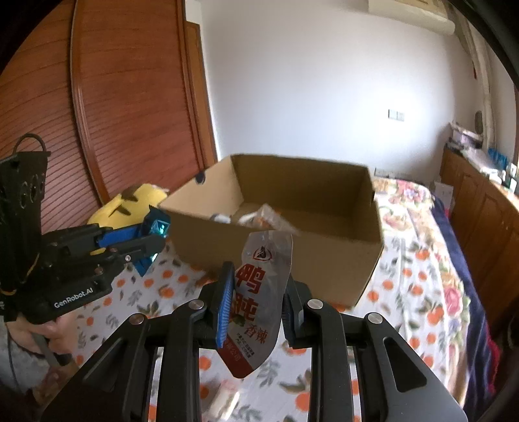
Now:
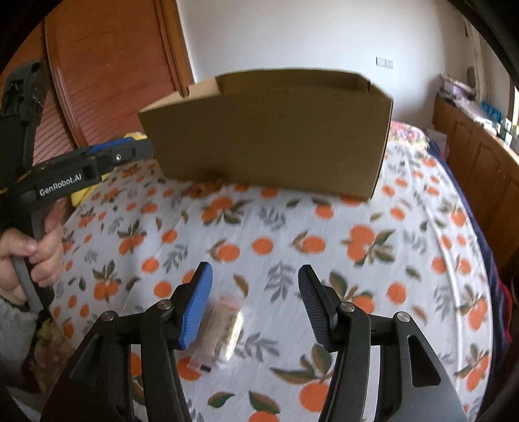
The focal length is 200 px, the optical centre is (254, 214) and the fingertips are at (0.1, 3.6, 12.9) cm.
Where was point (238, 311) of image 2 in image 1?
[236, 391]
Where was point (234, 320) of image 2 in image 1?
[232, 397]
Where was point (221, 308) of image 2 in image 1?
[224, 388]
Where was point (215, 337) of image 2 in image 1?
[219, 405]
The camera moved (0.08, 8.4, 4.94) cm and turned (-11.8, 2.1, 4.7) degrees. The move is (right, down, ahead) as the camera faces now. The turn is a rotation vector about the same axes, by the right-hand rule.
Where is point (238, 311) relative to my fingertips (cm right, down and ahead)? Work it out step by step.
In image 1: (236, 391)
Lens distortion: too large to triangulate
Depth by eye ≈ 13.3 cm
Right of the camera ≈ -1.1 cm
Down from the camera ≈ 7.0 cm
Offset = (right, down, depth) - fingertips = (-1.1, 7.0, 13.3) - (0.1, 3.6, 12.9) = (-1.2, 3.4, 0.4) cm
Would the fingertips close on that exact spot? no
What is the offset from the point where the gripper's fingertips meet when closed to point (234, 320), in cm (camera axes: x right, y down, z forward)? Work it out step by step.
In image 1: (232, 397)
Lens distortion: too large to triangulate
Depth by eye ≈ 12.7 cm
Right of the camera ≈ -1.4 cm
Down from the camera ≈ 7.5 cm
Offset = (right, down, depth) - fingertips = (-1.4, 7.5, 12.7) - (0.1, 3.6, 12.9) = (-1.5, 3.9, -0.2) cm
Would the fingertips close on that exact spot? no
